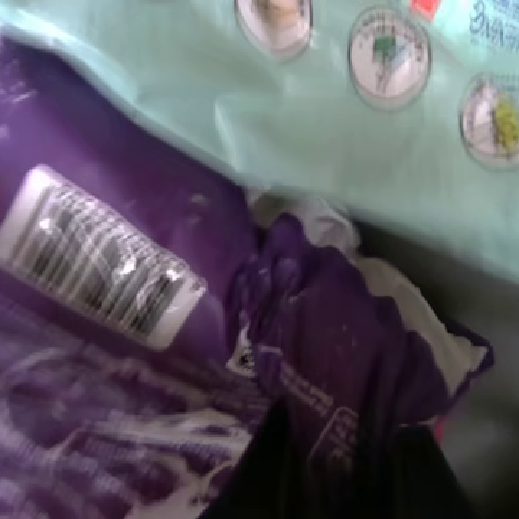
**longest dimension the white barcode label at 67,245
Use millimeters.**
59 millimeters

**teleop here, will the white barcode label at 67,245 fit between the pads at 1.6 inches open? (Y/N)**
Y

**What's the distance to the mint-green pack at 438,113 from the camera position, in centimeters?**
13.3 centimeters

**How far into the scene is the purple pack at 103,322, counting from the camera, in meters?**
0.136 meters

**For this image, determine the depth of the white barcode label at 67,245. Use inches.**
5.2 inches

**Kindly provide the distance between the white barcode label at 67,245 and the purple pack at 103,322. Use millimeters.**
24 millimeters

